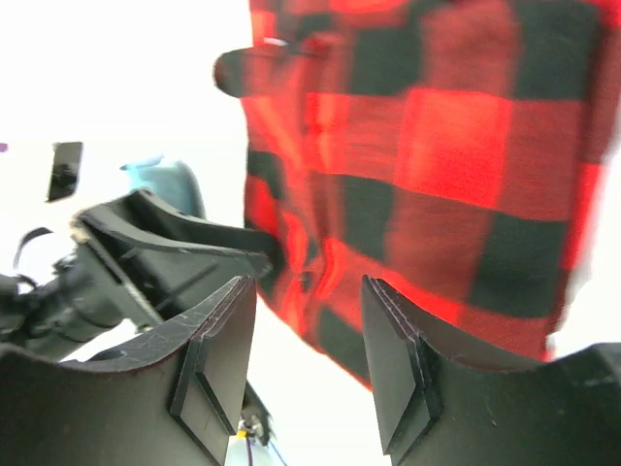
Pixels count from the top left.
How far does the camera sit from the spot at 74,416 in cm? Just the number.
4.2
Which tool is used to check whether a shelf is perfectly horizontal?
A spirit level
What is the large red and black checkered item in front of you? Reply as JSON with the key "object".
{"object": "cloth"}
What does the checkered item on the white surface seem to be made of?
Woven fabric
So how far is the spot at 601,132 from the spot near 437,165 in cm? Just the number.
5.4
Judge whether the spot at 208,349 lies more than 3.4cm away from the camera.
Yes.
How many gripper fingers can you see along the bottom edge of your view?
Two fingers
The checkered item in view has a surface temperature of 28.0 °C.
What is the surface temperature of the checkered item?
28.0 °C
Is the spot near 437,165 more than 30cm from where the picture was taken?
No.
